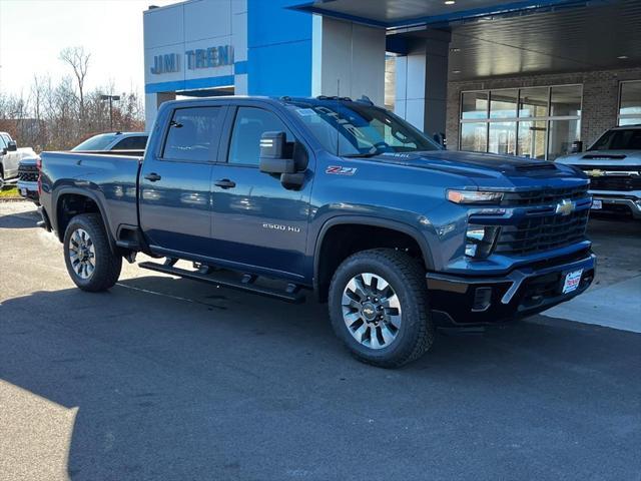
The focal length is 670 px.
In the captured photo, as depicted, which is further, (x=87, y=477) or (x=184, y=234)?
(x=184, y=234)

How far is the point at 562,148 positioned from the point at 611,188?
40.0 ft

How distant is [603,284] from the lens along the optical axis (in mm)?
8195

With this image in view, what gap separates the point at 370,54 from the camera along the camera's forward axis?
1303 centimetres

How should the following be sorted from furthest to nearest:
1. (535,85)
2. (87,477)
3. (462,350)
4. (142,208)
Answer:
(535,85) > (142,208) > (462,350) > (87,477)

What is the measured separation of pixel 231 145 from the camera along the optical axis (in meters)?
6.17

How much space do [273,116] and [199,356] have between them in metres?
2.15

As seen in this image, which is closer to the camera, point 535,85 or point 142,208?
point 142,208

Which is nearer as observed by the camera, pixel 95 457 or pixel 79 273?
pixel 95 457

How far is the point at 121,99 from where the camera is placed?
5238 cm

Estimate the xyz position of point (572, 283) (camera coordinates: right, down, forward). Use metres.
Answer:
(1.98, 0.33, 5.29)

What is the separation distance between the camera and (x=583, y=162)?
39.4ft

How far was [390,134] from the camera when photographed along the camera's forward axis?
243 inches

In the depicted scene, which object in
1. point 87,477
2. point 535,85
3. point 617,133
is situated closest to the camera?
point 87,477

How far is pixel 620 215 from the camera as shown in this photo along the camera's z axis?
11453 mm

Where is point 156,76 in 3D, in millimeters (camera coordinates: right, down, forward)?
(-5555, -5555, 22859)

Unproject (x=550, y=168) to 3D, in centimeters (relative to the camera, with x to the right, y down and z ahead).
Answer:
(183, -57, 536)

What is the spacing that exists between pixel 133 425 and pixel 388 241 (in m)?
2.38

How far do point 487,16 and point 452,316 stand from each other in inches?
337

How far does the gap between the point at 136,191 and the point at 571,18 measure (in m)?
9.95

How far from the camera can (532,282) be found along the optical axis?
4.85 metres

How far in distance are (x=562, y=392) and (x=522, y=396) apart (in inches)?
12.4

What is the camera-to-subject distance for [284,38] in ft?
43.1
